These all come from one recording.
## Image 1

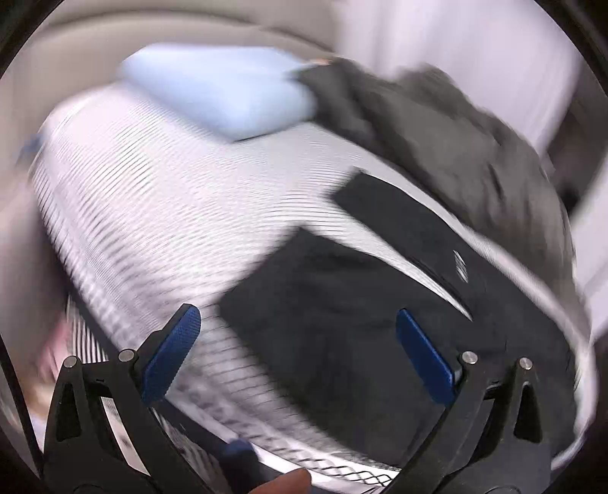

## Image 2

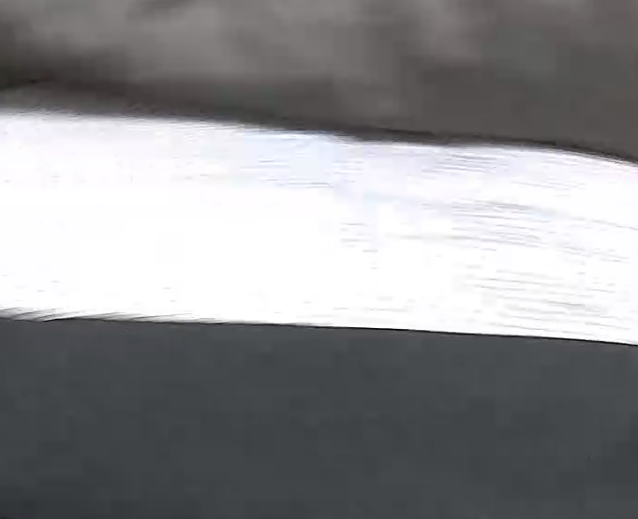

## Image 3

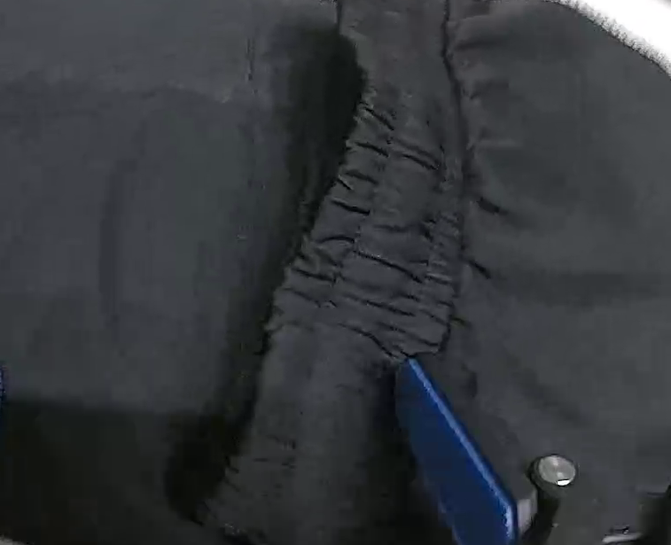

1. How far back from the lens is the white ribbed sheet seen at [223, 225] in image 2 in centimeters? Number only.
30
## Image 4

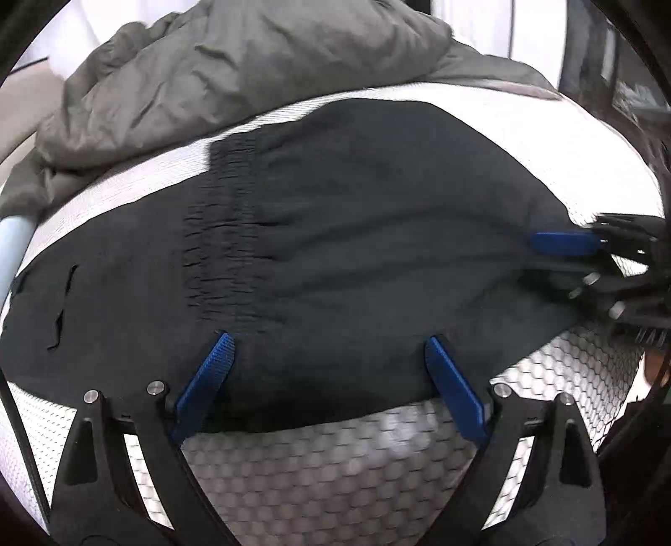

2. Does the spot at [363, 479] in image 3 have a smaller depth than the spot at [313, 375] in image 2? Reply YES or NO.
YES
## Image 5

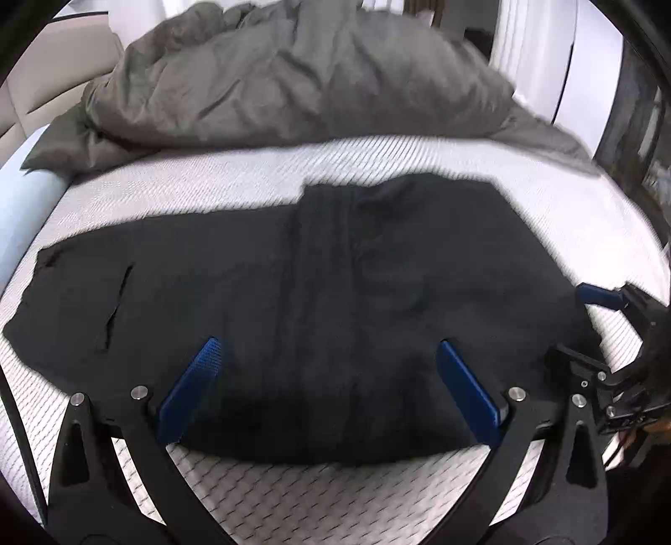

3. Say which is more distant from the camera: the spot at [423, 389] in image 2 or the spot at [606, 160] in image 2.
spot at [606, 160] in image 2
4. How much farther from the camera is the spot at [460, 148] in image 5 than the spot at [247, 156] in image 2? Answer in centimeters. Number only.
12
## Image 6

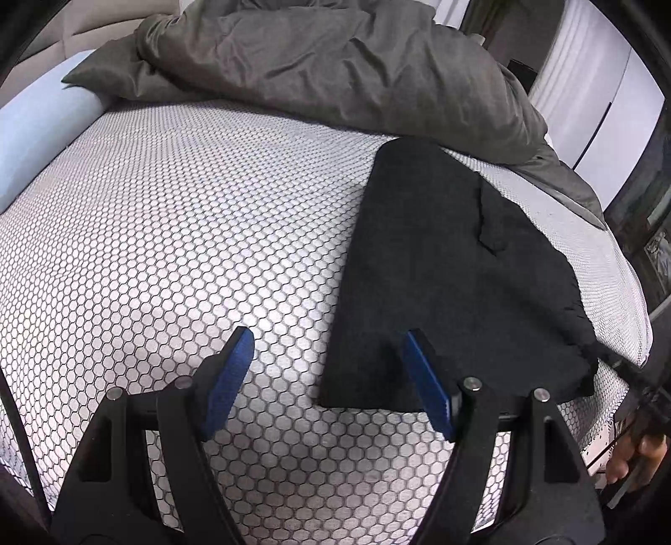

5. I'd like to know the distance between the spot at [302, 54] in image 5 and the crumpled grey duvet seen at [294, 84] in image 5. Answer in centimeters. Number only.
7
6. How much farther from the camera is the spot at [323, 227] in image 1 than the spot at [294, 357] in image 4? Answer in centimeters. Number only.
20
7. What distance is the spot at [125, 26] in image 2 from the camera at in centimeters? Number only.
36
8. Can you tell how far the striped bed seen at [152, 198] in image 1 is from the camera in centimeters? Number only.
24
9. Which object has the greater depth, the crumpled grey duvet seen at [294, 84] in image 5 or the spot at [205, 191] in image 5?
crumpled grey duvet seen at [294, 84] in image 5
